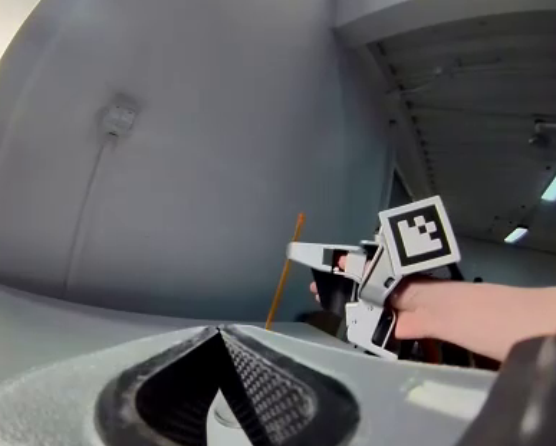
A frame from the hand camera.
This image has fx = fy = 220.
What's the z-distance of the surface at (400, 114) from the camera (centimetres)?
176.0
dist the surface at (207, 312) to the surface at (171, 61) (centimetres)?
87.0
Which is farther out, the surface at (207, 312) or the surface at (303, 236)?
surface at (303, 236)
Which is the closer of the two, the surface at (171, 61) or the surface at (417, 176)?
surface at (171, 61)
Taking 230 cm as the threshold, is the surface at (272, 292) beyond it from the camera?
no
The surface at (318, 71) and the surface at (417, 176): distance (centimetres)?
233.4
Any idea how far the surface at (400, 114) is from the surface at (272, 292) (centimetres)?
184.3
